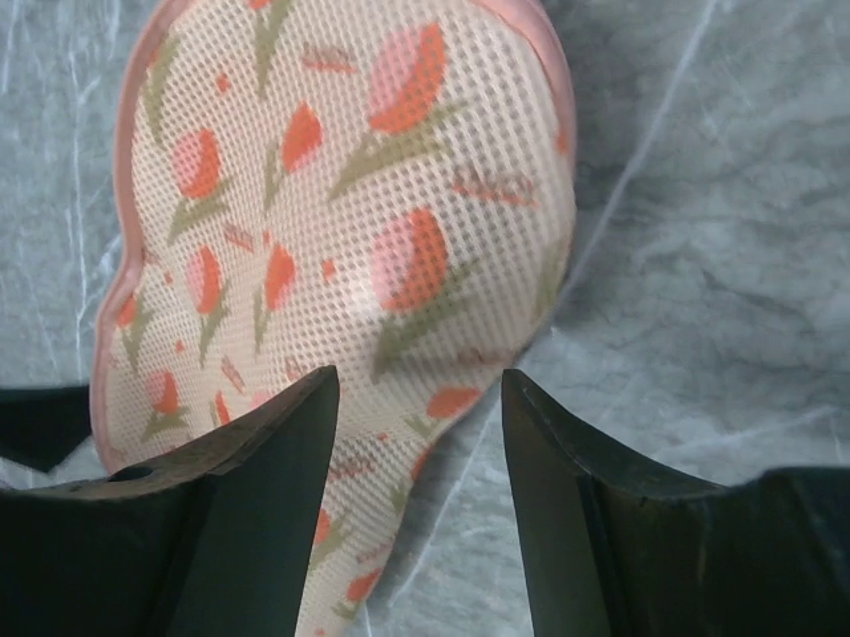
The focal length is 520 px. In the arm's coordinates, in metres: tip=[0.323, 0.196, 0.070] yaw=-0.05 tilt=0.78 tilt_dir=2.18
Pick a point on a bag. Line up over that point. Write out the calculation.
Bag: at (347, 199)
Spot straight below the gripper: (432, 370)
Gap right in the picture ≈ -0.022 m
Gap up in the picture ≈ 0.049 m
Picture right, in the arm's axes = (cos(yaw), sin(yaw)) = (cos(-0.05), sin(-0.05)) = (0.999, -0.050)
Picture up, in the arm's axes = (-sin(yaw), cos(yaw)) = (0.050, 0.999)
Move = gap right × picture right + gap up × picture up = -0.022 × (0.999, -0.050) + 0.049 × (0.050, 0.999) = (-0.020, 0.050) m
New position = tip + move = (0.323, 0.196) + (-0.020, 0.050) = (0.303, 0.246) m
Length of the move = √((-0.020)² + 0.050²) = 0.054 m
Lined up before the move (within 0.02 m)? 0.054 ≥ 0.02, so no
